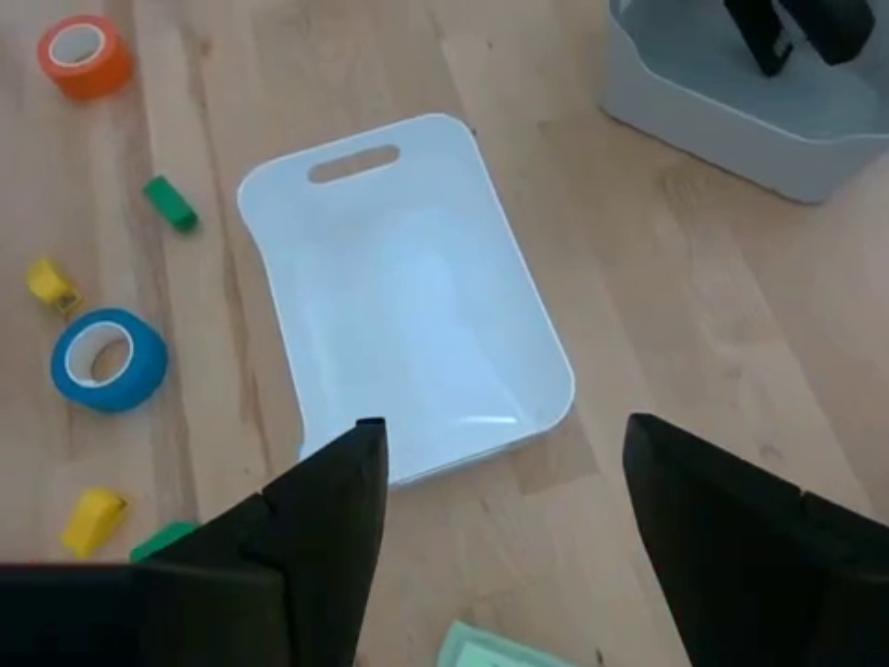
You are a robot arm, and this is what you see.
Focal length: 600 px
- the blue tape roll @ (108, 325) offset from the gripper tips along pointing direction: 25.8 cm
- side offset from the gripper to the blue tape roll @ (108, 325): left 22.5 cm
